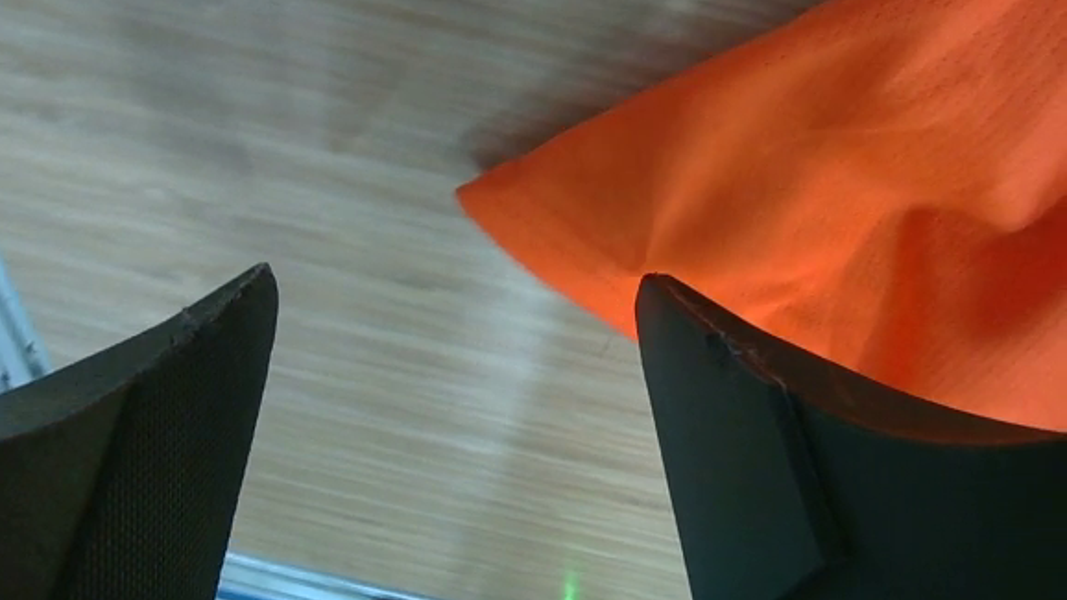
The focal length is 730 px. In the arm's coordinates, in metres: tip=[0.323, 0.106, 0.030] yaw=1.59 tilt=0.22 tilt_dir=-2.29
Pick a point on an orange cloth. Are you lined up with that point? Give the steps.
Orange cloth: pixel (851, 178)
Going straight down, the gripper lands at: (475, 222)
Offset right in the image ≈ 0.071 m
Offset up in the image ≈ 0.028 m
Image right, in the arm's axes = (cos(yaw), sin(yaw)) = (cos(1.59), sin(1.59)) = (-0.019, 1.000)
Image up, in the arm's axes = (-sin(yaw), cos(yaw)) = (-1.000, -0.019)
Move = offset right × image right + offset up × image up = 0.071 × (-0.019, 1.000) + 0.028 × (-1.000, -0.019) = (-0.029, 0.070) m
Goal = tip + move = (0.323, 0.106) + (-0.029, 0.070) = (0.294, 0.176) m
Distance to move = √((-0.029)² + 0.070²) = 0.076 m
Lined up (within 0.02 m)? 0.076 ≥ 0.02, so no
